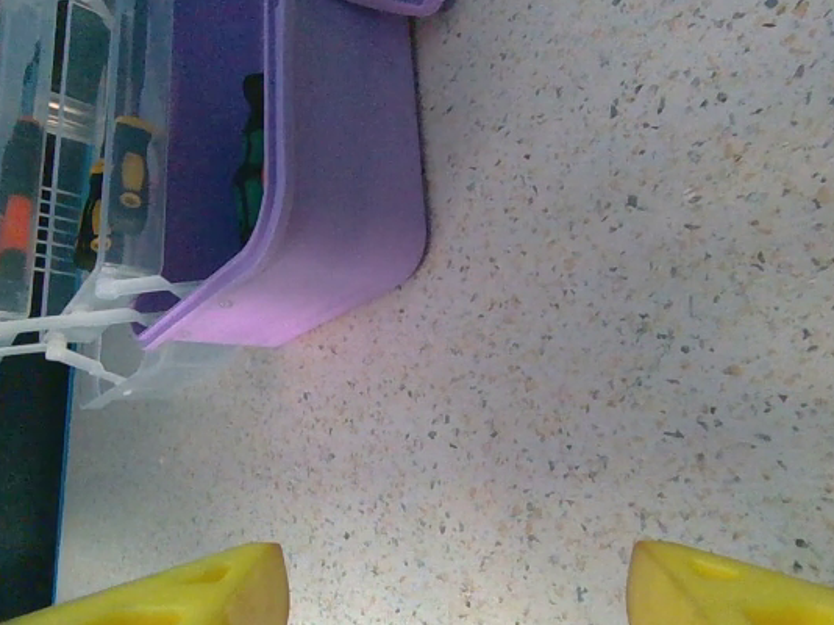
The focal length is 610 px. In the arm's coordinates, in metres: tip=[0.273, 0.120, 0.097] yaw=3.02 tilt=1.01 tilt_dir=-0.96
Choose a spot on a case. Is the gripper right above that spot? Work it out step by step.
Case: pixel (344, 200)
Spot straight below the gripper: (713, 536)
Error right in the image ≈ -0.097 m
Error up in the image ≈ 0.110 m
Image right, in the arm's axes = (cos(yaw), sin(yaw)) = (cos(3.02), sin(3.02)) = (-0.993, 0.121)
Image up, in the arm's axes = (-sin(yaw), cos(yaw)) = (-0.121, -0.993)
Move = error right × image right + error up × image up = -0.097 × (-0.993, 0.121) + 0.110 × (-0.121, -0.993) = (0.083, -0.121) m
Target = tip + move = (0.273, 0.120) + (0.083, -0.121) = (0.356, -0.001) m
Length of the move = √(0.083² + (-0.121)²) = 0.147 m
Lined up (within 0.02 m)? 0.147 ≥ 0.02, so no
